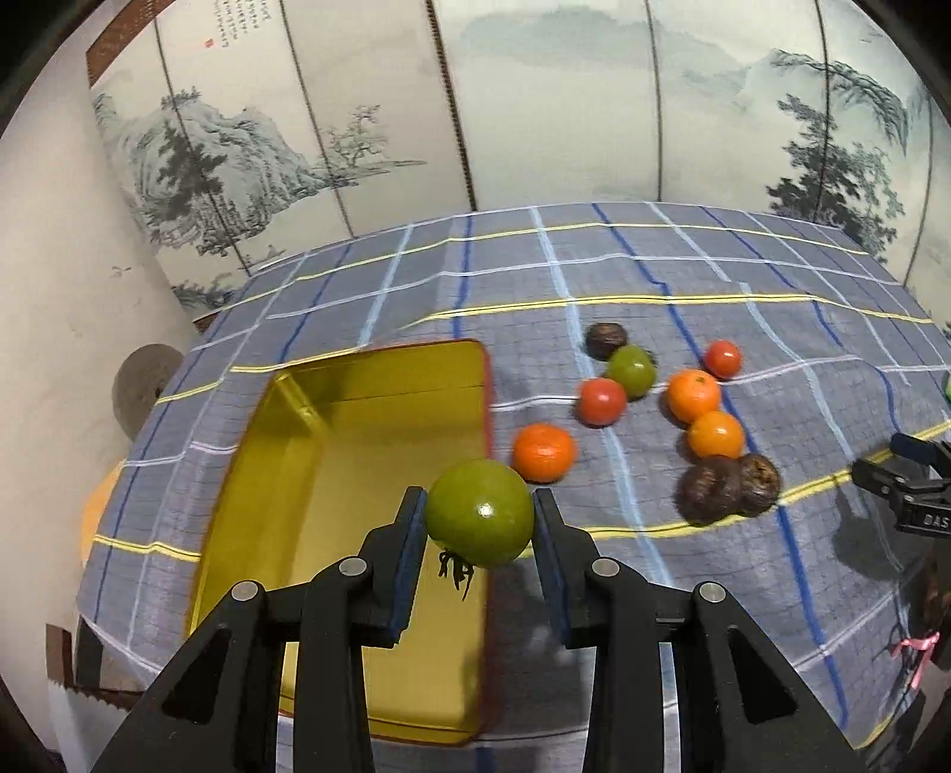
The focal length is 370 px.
Compared to 7.9 cm, is the green tomato @ [478, 512] wider? Yes or no?
Answer: No.
Work out which of the green tomato @ [478, 512] and the gold-lined red tin is closer to the camera.
Answer: The green tomato.
Which is at a greater distance from the camera, the painted folding screen or the red tomato @ [722, 359]?
Answer: The painted folding screen.
